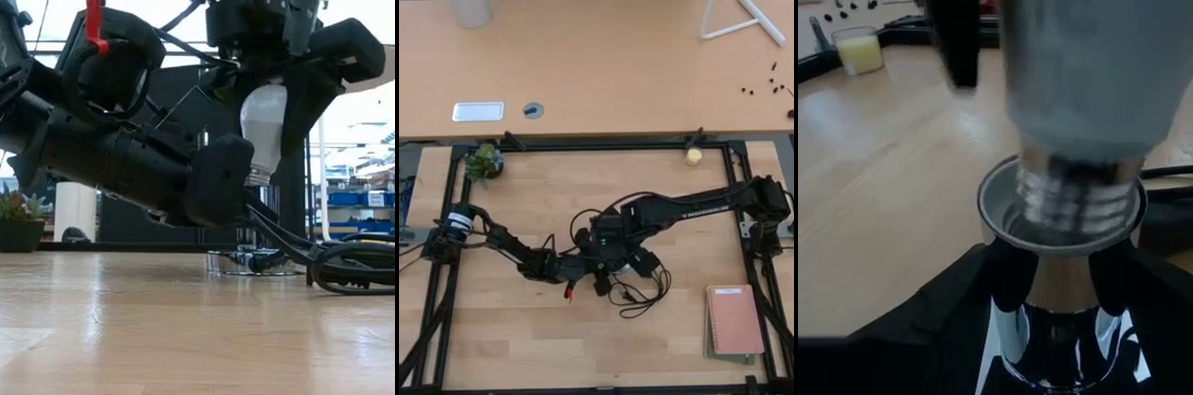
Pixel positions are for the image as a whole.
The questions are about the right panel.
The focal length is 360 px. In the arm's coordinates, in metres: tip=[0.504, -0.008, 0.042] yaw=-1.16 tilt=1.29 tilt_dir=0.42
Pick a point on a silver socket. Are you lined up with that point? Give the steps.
Silver socket: at (1060, 209)
Spot straight below the gripper: (1052, 342)
Gap right in the picture ≈ -0.001 m
Gap up in the picture ≈ -0.018 m (measured parallel to the ground, though from here the point appears above the landing spot)
Picture right, in the arm's axes = (cos(yaw), sin(yaw)) = (cos(-1.16), sin(-1.16)) = (0.399, -0.917)
Picture up, in the arm's axes = (-sin(yaw), cos(yaw)) = (0.917, 0.399)
Move = gap right × picture right + gap up × picture up = -0.001 × (0.399, -0.917) + (-0.018) × (0.917, 0.399) = (-0.017, -0.006) m
Goal = tip + move = (0.504, -0.008) + (-0.017, -0.006) = (0.487, -0.014) m
Length of the move = √((-0.017)² + (-0.006)²) = 0.018 m
Lined up (within 0.02 m)? 0.018 < 0.02, so yes
